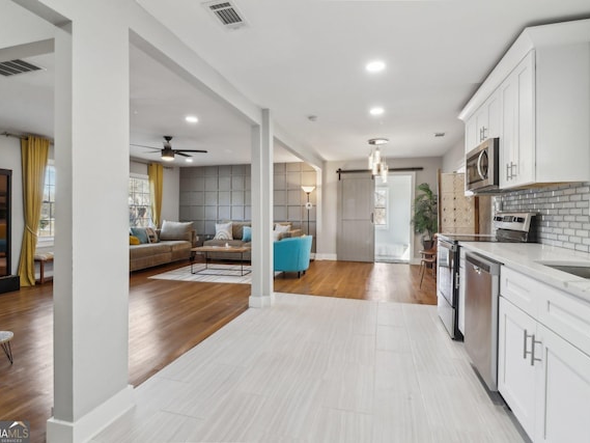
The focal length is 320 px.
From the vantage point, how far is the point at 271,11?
212 cm

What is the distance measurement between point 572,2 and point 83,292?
325cm

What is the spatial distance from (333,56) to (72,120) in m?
2.02

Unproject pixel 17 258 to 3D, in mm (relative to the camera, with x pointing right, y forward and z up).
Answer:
(-4470, 5224, -600)

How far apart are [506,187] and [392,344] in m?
1.66

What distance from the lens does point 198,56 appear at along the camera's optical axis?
2.69 m

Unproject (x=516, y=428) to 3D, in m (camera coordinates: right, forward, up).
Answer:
(1.20, 1.74, -1.12)

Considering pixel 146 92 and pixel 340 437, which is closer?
pixel 340 437

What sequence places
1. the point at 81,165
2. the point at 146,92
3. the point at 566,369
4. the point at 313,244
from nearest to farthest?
1. the point at 566,369
2. the point at 81,165
3. the point at 146,92
4. the point at 313,244

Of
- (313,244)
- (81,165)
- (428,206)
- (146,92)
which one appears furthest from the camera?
(313,244)

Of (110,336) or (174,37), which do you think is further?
(174,37)

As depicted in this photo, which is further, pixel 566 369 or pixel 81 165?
pixel 81 165

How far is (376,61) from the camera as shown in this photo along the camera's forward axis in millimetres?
2807

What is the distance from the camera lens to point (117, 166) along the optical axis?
6.04 feet

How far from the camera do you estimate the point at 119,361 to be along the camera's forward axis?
6.09 feet

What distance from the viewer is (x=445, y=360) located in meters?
2.58

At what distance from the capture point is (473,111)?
11.5 ft

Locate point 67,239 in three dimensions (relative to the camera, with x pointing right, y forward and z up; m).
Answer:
(-1.10, 1.57, -0.09)

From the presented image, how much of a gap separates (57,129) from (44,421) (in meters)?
1.62

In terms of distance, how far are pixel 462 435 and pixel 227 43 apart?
296cm

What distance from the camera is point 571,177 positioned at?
215 centimetres

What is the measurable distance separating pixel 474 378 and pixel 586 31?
95.5 inches

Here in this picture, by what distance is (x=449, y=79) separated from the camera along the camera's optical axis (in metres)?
3.15
